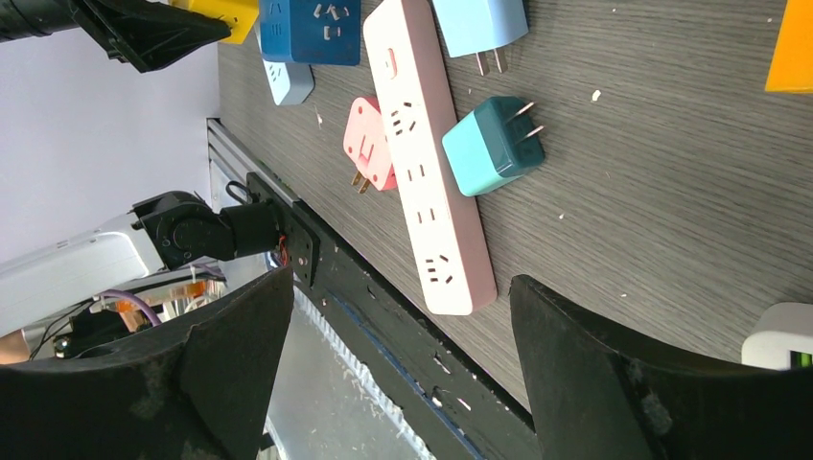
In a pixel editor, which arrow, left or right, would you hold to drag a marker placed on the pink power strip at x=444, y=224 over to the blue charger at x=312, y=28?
left
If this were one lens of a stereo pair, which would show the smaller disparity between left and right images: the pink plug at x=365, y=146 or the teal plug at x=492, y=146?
the pink plug
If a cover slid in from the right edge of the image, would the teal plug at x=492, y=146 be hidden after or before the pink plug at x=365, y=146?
before
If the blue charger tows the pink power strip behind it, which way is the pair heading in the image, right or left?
left
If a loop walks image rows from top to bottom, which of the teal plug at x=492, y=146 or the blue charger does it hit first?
the blue charger
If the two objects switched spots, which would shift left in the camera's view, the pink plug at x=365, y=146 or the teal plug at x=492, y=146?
the teal plug
